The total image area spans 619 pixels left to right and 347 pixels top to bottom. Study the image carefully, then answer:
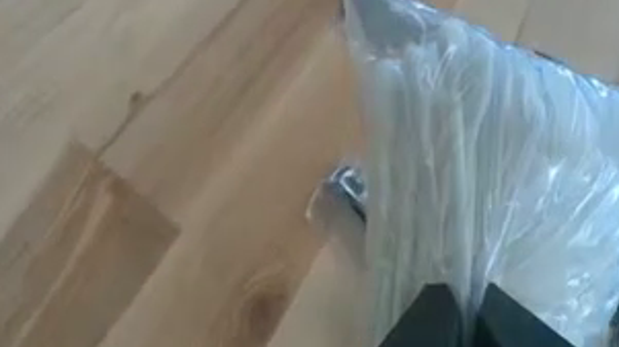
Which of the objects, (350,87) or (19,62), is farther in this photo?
(350,87)

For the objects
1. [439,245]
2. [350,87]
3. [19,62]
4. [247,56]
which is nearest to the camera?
[439,245]

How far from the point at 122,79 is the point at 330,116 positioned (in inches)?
3.20

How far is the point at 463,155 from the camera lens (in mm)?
116

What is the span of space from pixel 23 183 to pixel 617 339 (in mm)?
303

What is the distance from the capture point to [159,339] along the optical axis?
0.639 ft

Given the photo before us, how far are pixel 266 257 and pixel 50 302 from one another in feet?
0.224

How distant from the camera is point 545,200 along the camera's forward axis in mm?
124

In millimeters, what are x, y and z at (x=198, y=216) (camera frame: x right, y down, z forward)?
(-33, 13, 214)

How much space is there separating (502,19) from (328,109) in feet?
0.524

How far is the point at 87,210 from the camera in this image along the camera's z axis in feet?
0.635

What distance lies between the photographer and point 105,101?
0.678 ft

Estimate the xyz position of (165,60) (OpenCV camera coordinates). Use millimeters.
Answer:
(-45, -36, 224)

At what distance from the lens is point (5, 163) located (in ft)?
0.606

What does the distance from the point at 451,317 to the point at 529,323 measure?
0.034 feet

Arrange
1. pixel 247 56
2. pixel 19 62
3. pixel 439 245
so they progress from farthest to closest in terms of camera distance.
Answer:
pixel 247 56
pixel 19 62
pixel 439 245

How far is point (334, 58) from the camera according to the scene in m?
0.273

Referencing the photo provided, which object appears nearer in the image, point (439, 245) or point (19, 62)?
point (439, 245)

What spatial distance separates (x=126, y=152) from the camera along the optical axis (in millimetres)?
206

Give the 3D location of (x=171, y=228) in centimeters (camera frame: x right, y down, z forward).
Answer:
(-4.0, 1.7, 20.7)

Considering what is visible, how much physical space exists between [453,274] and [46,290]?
0.387ft

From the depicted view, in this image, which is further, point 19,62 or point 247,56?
point 247,56

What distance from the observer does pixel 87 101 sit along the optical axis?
203 millimetres
